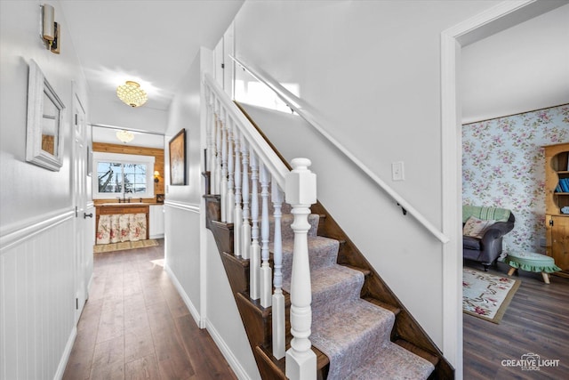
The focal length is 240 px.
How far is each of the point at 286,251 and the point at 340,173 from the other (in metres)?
0.73

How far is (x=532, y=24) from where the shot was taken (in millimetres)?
1978

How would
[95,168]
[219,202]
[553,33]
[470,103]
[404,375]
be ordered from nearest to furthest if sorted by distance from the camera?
[404,375] → [219,202] → [553,33] → [470,103] → [95,168]

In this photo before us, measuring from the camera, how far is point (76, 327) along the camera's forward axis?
207 centimetres

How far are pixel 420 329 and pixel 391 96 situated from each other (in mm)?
1383

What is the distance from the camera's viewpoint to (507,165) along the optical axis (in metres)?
4.14

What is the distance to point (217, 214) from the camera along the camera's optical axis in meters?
1.73

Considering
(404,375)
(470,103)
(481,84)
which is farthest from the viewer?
(470,103)

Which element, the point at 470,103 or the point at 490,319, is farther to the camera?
the point at 470,103

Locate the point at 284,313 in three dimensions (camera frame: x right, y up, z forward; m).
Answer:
(0.00, -0.57, 1.11)

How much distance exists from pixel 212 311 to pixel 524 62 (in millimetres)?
3932

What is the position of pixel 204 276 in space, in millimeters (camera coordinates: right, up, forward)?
(-706, -757, 2100)

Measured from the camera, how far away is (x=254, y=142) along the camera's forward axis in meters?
1.21

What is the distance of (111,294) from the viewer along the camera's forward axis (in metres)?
2.83

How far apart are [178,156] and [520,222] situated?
215 inches

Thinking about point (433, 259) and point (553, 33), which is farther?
point (553, 33)

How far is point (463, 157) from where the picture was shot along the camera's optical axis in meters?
4.63

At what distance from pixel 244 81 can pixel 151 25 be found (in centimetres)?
115

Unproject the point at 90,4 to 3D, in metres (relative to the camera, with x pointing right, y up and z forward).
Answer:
(-1.51, 1.45, 1.86)

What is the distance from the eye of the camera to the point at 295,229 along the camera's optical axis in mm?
924

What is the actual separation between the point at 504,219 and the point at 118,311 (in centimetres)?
553

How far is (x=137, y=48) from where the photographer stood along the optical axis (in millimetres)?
2404

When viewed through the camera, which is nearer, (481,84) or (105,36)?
(105,36)
